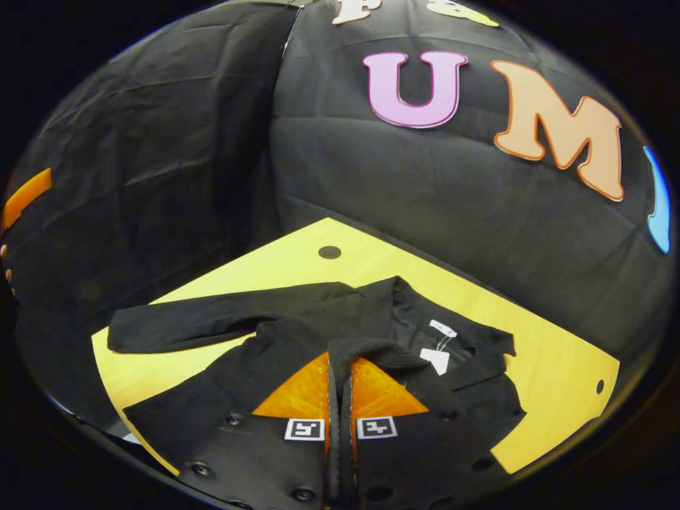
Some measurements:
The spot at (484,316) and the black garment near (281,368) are 36.6 cm apart.
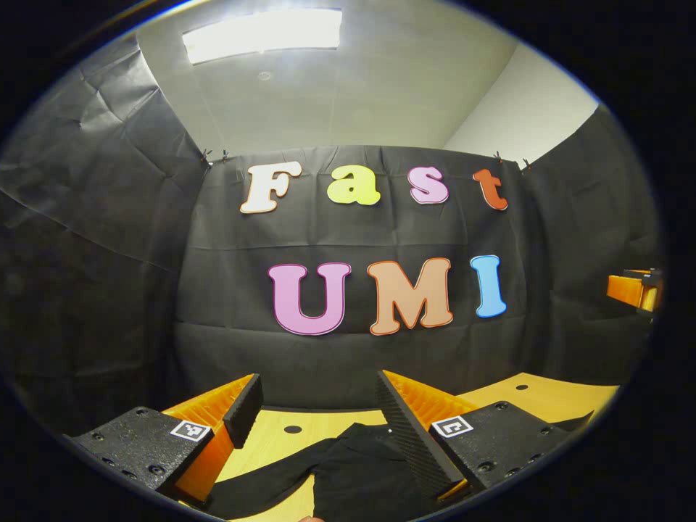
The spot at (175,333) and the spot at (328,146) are 122.3 cm apart.
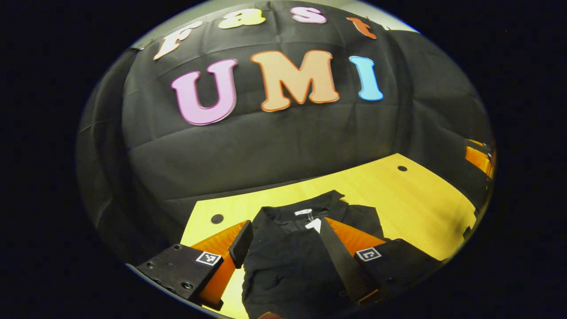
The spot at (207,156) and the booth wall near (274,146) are 28.3 cm apart.
